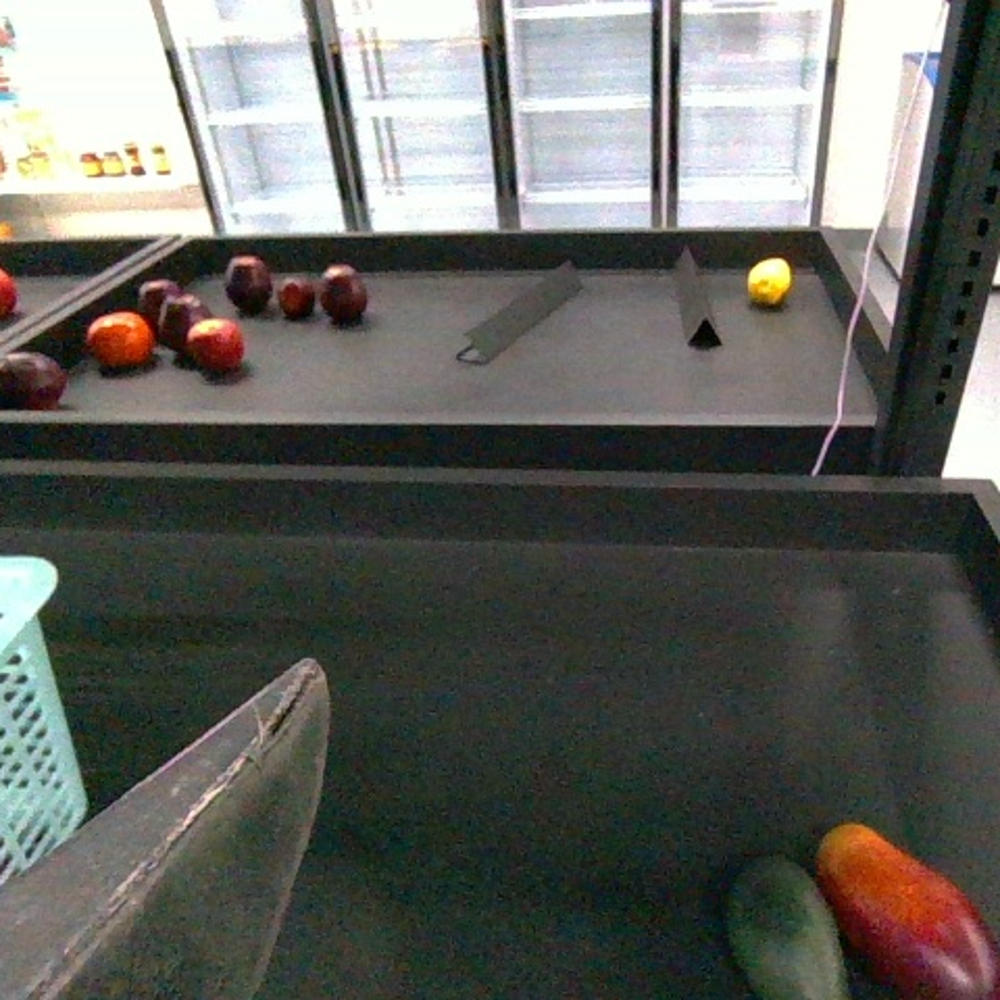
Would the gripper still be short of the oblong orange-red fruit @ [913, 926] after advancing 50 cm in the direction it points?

no

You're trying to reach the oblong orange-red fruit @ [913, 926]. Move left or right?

right

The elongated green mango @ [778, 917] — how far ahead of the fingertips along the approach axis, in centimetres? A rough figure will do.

20 cm

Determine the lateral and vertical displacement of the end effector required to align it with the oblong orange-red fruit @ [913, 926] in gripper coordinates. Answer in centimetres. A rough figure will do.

right by 16 cm; down by 35 cm

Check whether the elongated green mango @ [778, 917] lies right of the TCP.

yes

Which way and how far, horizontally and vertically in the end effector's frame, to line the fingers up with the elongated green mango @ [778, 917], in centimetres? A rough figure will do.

right by 9 cm; down by 35 cm

